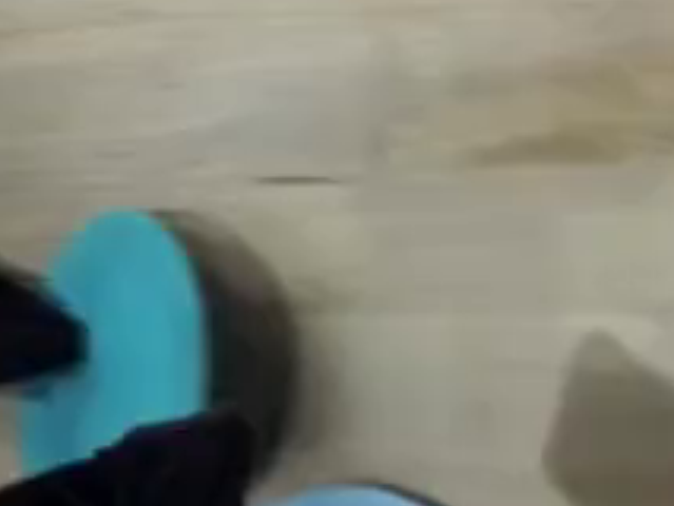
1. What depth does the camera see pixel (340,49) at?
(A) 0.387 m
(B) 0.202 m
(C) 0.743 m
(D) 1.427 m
A
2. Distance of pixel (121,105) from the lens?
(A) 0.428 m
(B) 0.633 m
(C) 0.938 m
A
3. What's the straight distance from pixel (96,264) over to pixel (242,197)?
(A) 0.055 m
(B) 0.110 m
A
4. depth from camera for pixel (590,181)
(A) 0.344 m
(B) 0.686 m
A
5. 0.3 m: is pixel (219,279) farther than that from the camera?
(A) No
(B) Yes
B
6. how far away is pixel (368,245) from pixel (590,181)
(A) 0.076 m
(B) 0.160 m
A
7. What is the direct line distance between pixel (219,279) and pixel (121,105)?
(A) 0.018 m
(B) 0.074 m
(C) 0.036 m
B
